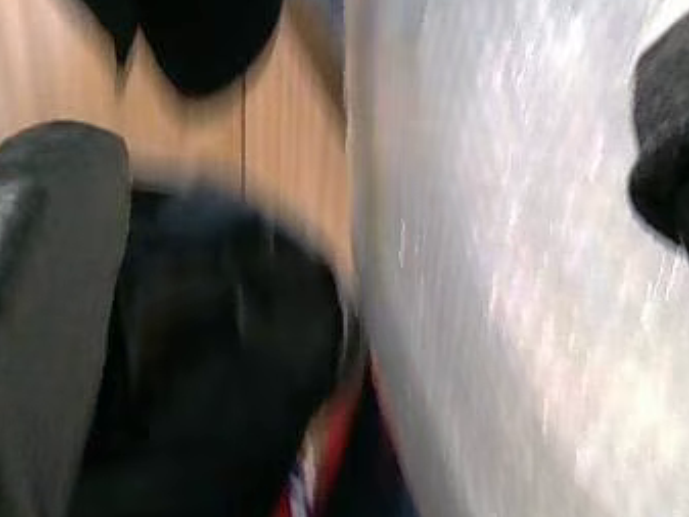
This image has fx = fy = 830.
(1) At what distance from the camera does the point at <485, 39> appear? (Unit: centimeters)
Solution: Approximately 24.5 cm.
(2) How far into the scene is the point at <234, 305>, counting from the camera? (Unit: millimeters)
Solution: That's 451 mm.
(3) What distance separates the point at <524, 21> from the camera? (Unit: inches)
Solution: Somewhere near 8.9 in.
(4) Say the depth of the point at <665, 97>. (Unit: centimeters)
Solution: Depth: 9.3 cm.
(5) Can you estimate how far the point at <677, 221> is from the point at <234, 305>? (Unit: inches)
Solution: Just about 14.7 in.
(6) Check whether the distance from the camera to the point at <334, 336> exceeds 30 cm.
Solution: yes
